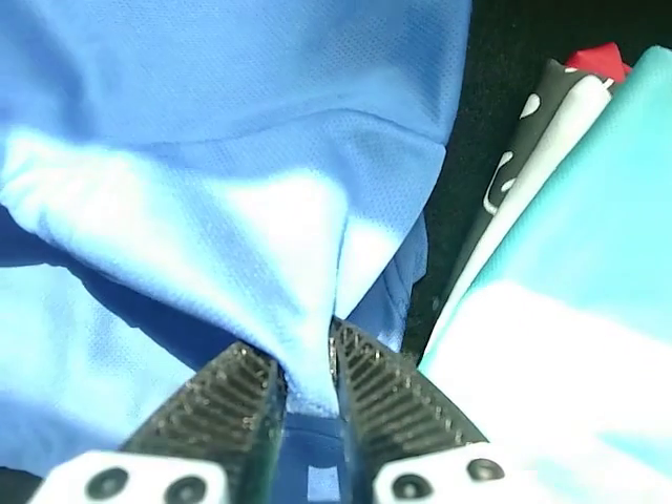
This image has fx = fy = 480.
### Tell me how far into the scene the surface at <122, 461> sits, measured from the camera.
It's about 75 mm away.

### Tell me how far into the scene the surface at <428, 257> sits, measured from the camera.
It's about 212 mm away.

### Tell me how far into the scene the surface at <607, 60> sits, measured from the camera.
It's about 209 mm away.

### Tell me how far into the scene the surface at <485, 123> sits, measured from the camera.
It's about 216 mm away.

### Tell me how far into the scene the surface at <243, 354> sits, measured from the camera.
It's about 113 mm away.

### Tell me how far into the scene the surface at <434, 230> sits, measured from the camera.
It's about 215 mm away.

